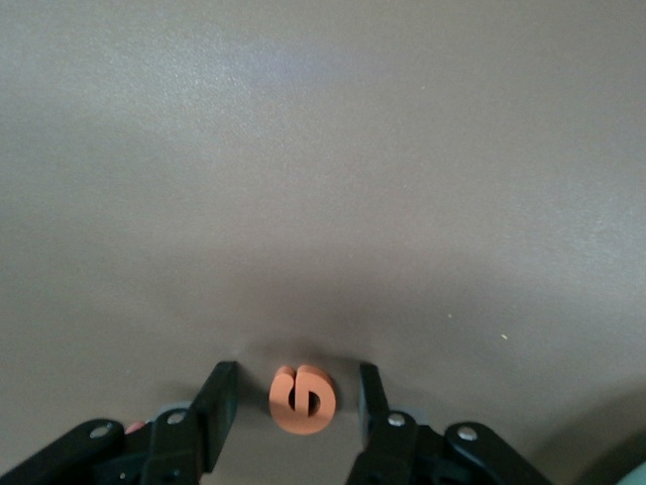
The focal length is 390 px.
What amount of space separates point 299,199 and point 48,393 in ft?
0.417

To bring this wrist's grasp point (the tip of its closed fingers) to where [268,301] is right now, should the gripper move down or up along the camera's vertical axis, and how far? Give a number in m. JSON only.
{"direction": "up", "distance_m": 0.037}

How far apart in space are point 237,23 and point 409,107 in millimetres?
69

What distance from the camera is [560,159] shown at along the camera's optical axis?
0.478 feet

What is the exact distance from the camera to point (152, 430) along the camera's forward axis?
4.40 inches

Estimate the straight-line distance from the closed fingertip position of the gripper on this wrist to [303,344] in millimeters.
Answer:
23

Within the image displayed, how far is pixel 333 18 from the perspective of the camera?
14.0 centimetres

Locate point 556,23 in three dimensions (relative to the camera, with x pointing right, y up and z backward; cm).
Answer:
(8.4, 8.0, -14.0)

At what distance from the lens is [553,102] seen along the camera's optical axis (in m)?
0.143

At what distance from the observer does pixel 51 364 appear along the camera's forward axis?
154mm

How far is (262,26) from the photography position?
0.460 ft

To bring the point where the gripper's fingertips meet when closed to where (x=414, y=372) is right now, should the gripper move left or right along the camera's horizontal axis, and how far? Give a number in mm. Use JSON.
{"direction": "right", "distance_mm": 46}

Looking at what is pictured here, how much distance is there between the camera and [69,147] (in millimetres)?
145

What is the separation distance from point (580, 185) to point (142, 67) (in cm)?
16.9

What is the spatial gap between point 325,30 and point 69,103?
98 mm

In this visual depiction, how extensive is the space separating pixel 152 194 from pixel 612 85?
0.176 meters

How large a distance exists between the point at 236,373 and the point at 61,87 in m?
0.126

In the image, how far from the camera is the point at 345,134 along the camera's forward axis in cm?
14.5

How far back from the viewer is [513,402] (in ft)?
0.514

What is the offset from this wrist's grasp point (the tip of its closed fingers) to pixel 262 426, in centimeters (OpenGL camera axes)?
(-1.5, -1.4, 0.6)

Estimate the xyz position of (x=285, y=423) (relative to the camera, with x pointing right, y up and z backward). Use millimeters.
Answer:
(-16, -69, -150)

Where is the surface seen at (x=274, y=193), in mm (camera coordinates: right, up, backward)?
(-19, 19, -147)
